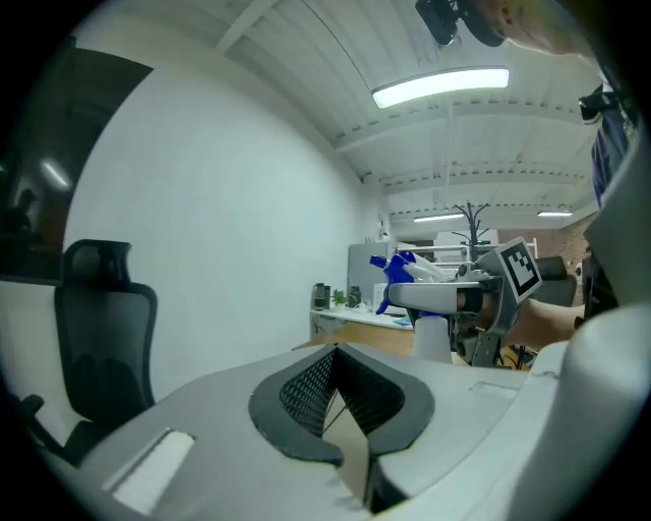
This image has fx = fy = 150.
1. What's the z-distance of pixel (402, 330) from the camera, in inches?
35
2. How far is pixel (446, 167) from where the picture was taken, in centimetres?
185
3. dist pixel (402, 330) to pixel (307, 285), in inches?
32
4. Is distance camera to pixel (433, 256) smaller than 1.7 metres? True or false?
false
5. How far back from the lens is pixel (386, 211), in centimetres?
286
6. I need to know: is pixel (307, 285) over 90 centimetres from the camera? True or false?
true
